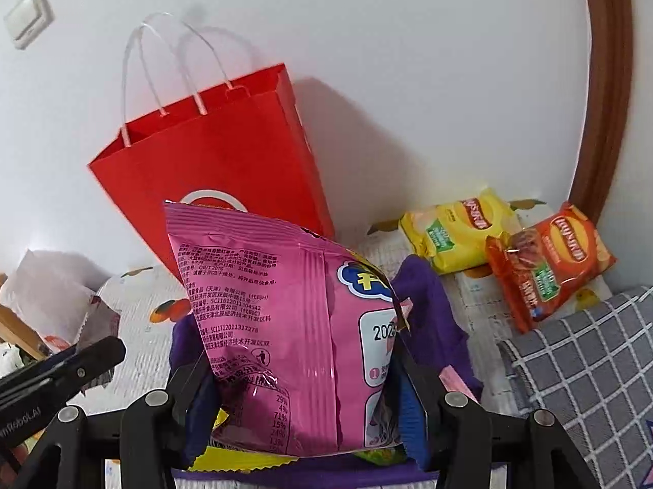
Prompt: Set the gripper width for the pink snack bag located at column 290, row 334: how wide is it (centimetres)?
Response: Maybe 6.4 centimetres.

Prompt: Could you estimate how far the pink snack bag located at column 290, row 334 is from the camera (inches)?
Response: About 3.8 inches.

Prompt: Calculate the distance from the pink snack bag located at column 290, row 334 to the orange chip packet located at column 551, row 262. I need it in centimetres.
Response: Roughly 35.1 centimetres.

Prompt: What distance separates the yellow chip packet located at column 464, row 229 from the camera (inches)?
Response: The yellow chip packet located at column 464, row 229 sits about 14.6 inches away.

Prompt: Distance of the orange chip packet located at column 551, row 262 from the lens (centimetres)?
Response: About 28.9 centimetres.

